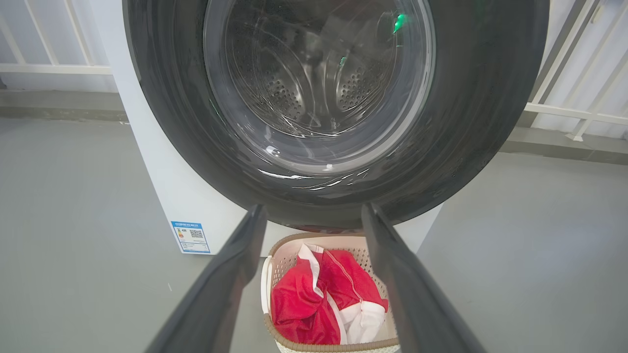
Operator: Range to point (x=314, y=195)? I need it in centimeters. Reply in plain English.
Robot: Its depth is about 44.7 centimetres.
Operator: Pick the farther one: point (x=193, y=22) or point (x=211, y=148). Reply in plain English.
Robot: Point (x=211, y=148), it's more distant.
Operator: Depth reading at point (x=557, y=307)? I need it in centimeters. Reply in plain English.
Robot: Depth: 61.6 centimetres.
Operator: From where the camera stands, is point (x=205, y=120) or point (x=226, y=205) closer? Reply in plain English.
Robot: Pretty sure it's point (x=205, y=120).
